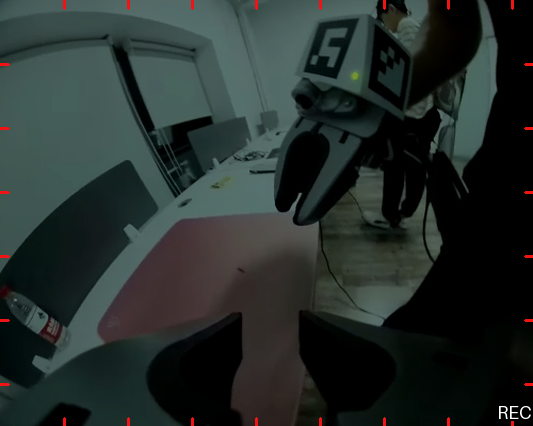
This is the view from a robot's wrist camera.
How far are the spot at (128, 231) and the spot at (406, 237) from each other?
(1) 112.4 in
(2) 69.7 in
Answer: (2) 69.7 in
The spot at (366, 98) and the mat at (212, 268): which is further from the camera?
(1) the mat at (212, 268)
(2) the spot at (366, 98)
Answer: (1) the mat at (212, 268)
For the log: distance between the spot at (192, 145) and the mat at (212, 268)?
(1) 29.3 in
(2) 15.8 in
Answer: (1) 29.3 in
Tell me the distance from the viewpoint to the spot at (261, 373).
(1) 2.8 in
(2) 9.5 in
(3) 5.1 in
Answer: (3) 5.1 in
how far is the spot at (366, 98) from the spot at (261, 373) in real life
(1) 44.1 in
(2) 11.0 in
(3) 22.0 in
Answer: (2) 11.0 in
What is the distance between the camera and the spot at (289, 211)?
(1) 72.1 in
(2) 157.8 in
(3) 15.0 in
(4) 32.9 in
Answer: (3) 15.0 in
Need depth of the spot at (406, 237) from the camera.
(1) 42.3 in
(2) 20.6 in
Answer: (1) 42.3 in
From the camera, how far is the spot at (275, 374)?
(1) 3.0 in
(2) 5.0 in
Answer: (2) 5.0 in
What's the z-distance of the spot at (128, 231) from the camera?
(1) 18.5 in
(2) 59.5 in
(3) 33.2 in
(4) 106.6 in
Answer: (1) 18.5 in
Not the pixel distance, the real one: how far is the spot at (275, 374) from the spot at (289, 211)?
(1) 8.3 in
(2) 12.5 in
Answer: (2) 12.5 in
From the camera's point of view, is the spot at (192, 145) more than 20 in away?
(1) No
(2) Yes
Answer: (2) Yes
